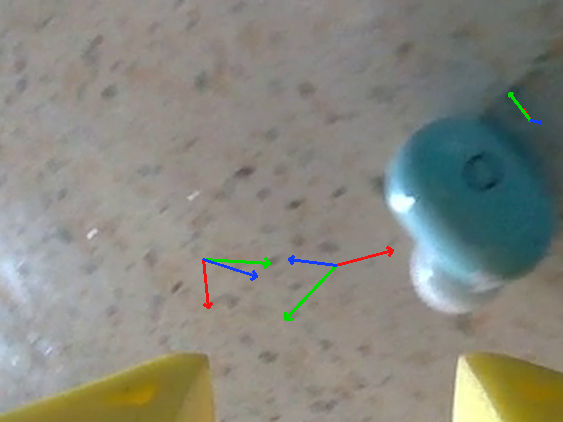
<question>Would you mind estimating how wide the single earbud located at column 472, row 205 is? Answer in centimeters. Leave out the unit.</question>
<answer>1.8</answer>
